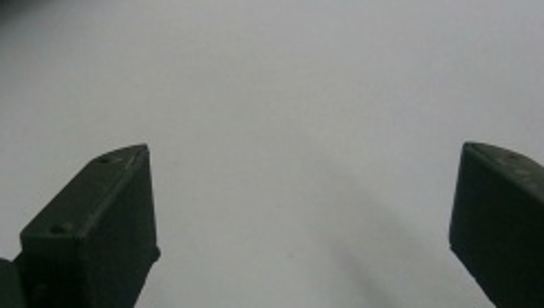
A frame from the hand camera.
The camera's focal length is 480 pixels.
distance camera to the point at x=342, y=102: 213 millimeters
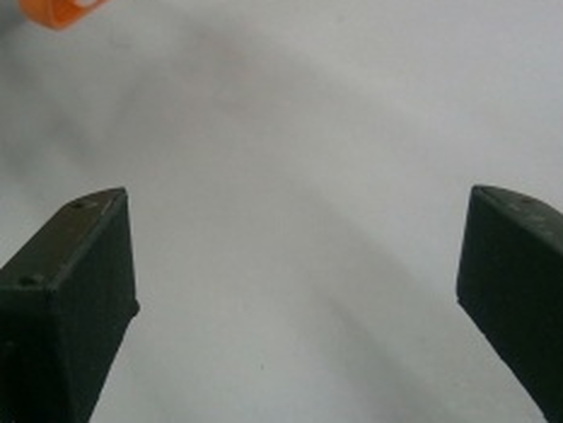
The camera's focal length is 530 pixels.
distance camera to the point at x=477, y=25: 227 millimeters
